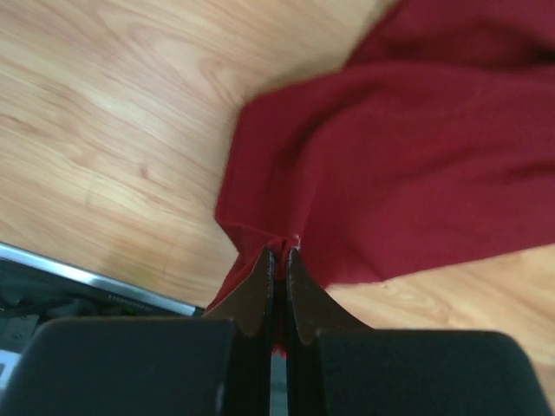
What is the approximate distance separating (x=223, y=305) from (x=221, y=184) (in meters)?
0.163

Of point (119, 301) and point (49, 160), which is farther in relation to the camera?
point (119, 301)

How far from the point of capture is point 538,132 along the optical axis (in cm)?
25.8

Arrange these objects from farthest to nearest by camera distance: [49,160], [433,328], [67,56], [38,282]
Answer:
[38,282]
[49,160]
[67,56]
[433,328]

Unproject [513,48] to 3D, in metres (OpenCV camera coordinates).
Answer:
(0.156, -0.109, 0.226)

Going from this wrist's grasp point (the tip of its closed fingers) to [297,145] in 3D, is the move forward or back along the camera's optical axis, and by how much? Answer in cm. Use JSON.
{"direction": "forward", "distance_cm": 8.5}

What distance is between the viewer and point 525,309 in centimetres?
35.2

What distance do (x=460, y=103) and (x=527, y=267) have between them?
0.644 feet

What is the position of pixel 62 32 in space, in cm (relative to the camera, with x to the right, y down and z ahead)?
(-12.3, -9.9, 18.7)

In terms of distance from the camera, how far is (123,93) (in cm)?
20.4

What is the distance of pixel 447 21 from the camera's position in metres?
0.211

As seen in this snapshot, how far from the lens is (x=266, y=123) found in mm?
224

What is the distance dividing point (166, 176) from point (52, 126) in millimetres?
73

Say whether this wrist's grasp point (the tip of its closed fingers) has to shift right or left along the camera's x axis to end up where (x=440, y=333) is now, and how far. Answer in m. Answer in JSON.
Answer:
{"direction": "right", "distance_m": 0.016}

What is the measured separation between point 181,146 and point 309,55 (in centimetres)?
10.2

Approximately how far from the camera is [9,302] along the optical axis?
240mm

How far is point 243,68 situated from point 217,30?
26 mm

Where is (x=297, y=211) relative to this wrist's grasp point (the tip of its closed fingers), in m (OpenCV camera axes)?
(0.012, -0.020, 0.096)

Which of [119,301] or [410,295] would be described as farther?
[410,295]

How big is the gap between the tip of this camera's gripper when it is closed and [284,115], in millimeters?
111

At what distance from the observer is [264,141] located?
22.9 centimetres

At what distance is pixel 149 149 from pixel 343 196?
0.142 meters

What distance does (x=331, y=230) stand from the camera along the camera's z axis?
26.9cm

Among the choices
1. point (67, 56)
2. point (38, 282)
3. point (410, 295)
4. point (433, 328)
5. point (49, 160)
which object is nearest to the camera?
point (433, 328)

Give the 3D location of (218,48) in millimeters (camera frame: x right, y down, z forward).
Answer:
(-39, -98, 204)

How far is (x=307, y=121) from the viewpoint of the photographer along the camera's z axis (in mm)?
227

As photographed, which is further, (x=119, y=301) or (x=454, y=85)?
(x=119, y=301)
